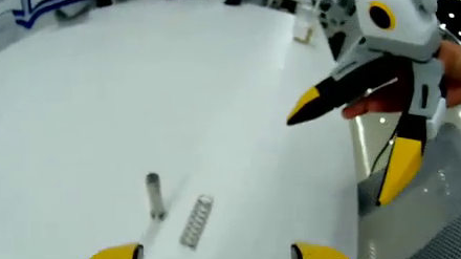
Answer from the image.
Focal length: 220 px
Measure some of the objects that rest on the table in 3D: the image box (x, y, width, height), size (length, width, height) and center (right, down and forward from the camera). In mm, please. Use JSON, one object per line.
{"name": "metal cylinder", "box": [146, 173, 20, 47], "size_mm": [12, 10, 58], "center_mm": [-62, 60, 174]}

